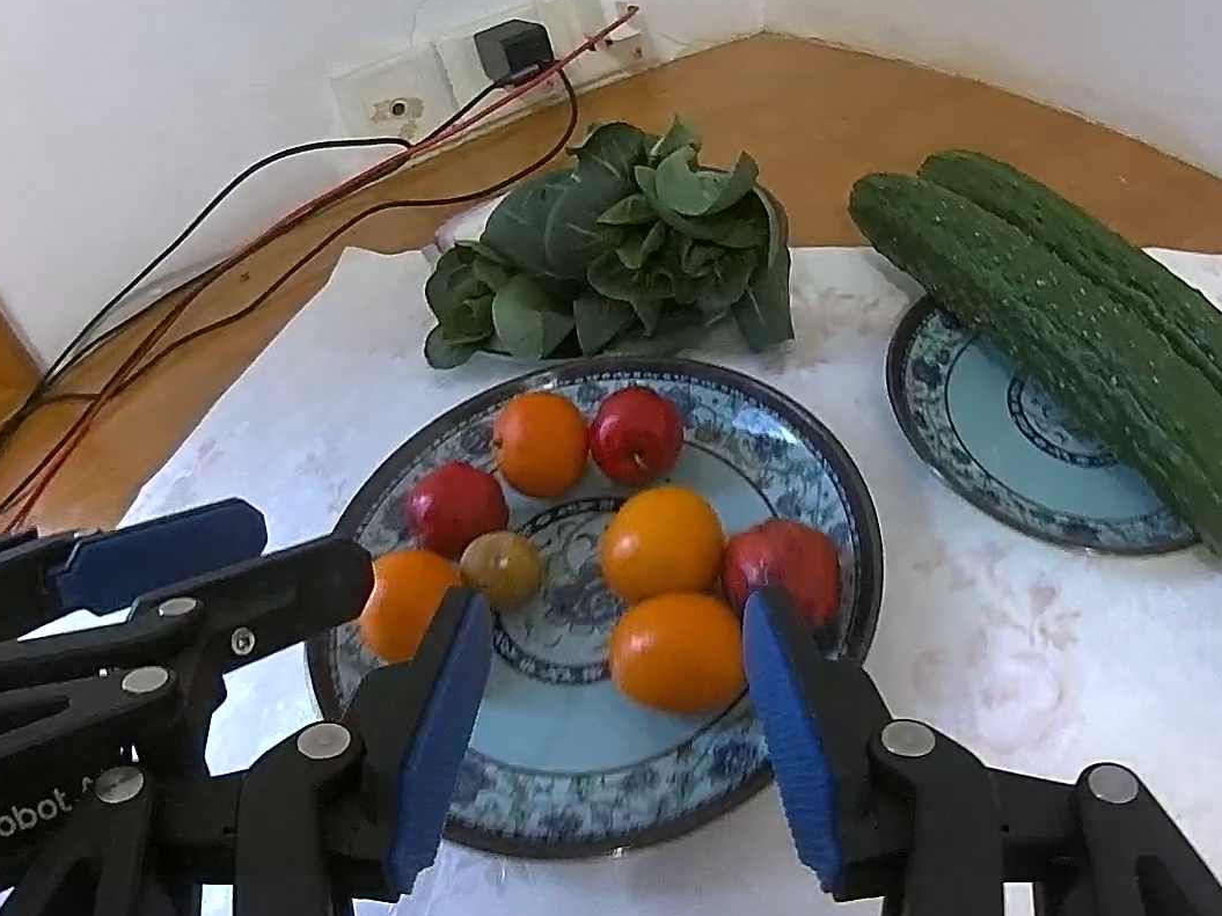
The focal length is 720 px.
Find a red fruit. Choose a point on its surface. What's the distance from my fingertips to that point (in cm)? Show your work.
Where the fingertips would meet: pixel (625, 617), depth ~ 12.9 cm
Red fruit: pixel (635, 434), depth ~ 22.1 cm
Ahead = object depth - fingertip depth = 22.1 - 12.9 = 9.2 cm
Right of the fingertips ~ 0.4 cm
Down from the fingertips ~ -3.2 cm
Distance = sqrt(ahead**2 + right**2 + down**2) = sqrt(9.2**2 + 0.4**2 + (-3.2)**2) = 9.7 cm
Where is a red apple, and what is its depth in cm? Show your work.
Pixel: (790, 555)
Opposite edges: (723, 557), (840, 583)
Size in pixels = sqrt((840 - 723)**2 + (583 - 557)**2) = 120 px
True size ~ 3.1 cm
Depth = focal length * true size / size in pixels = 720 * 3.1 / 120 = 18.6 cm
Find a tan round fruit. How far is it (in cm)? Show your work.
Pixel: (500, 565)
Opposite edges: (472, 542), (536, 594)
Size in pixels = sqrt((536 - 472)**2 + (594 - 542)**2) = 82 px
True size ~ 2.4 cm
Depth = focal length * true size / size in pixels = 720 * 2.4 / 82 = 21.1 cm
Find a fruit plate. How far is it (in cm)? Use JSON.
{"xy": [571, 769], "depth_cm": 17.1}
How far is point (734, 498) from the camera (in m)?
0.23
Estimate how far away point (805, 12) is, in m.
0.59
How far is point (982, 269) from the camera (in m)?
0.22
